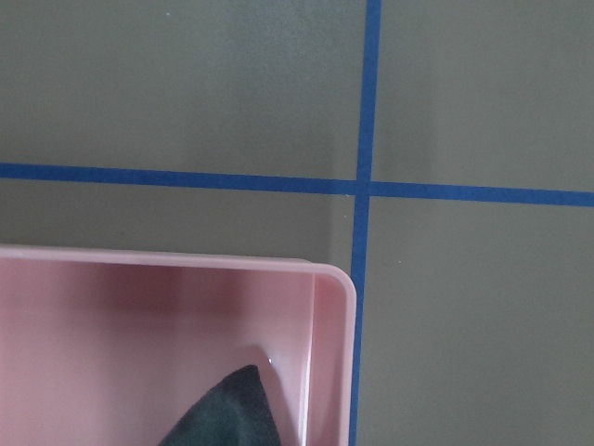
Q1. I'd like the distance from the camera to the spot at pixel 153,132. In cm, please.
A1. approximately 29.2 cm

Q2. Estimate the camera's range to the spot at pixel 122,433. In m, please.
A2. approximately 0.293 m

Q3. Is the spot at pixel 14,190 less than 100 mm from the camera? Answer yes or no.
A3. no

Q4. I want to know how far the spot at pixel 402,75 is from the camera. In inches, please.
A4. approximately 11.7 in

